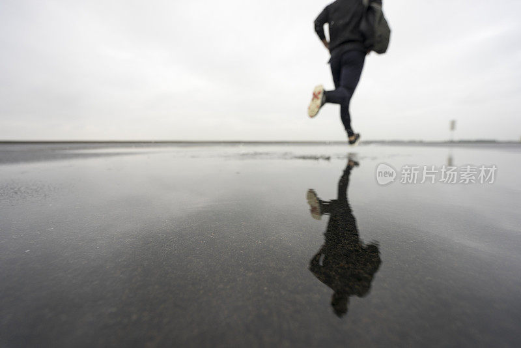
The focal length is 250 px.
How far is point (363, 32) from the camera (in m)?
2.18
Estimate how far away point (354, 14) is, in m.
2.21
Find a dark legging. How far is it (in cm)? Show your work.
Position in the image: (345, 83)
Endpoints: (347, 134), (348, 51)
Size in the image = √((348 − 347)² + (134 − 51)²) = 83 px
Actual size ≈ 78.0 cm
Distance from the camera = focal length × actual size ÷ size in the image = 250 × 78.0 ÷ 83 = 234.9 cm
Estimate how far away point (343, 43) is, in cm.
230.4
